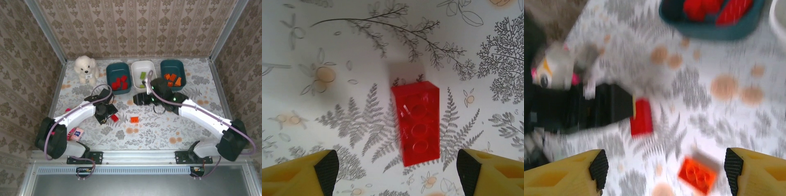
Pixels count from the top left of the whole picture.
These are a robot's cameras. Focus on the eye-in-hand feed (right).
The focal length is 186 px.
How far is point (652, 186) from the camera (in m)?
0.295
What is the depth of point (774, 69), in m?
0.263
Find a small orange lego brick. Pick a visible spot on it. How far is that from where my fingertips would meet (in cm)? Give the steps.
Where the fingertips would meet: at (666, 157), depth ≈ 9.3 cm
Small orange lego brick: at (698, 172), depth ≈ 24.9 cm
Forward = object depth − fingertip depth = 24.9 − 9.3 = 15.6 cm
Right of the fingertips ≈ 4.5 cm
Down from the fingertips ≈ 8.1 cm
Distance = √(forward² + right² + down²) = √(15.6² + 4.5² + 8.1²) = 18.1 cm
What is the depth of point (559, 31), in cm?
60.8
